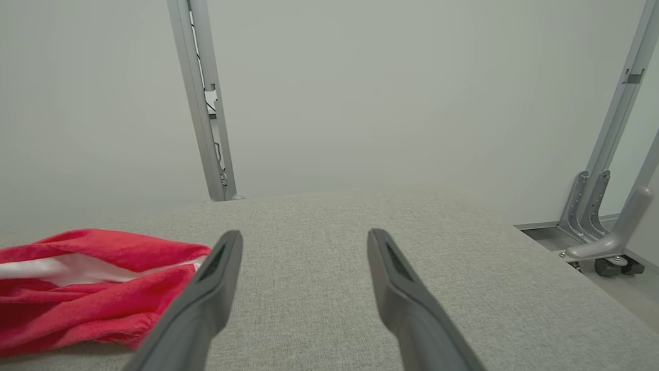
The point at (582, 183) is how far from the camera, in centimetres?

around 93 centimetres

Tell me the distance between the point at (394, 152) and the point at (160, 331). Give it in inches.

around 30 inches

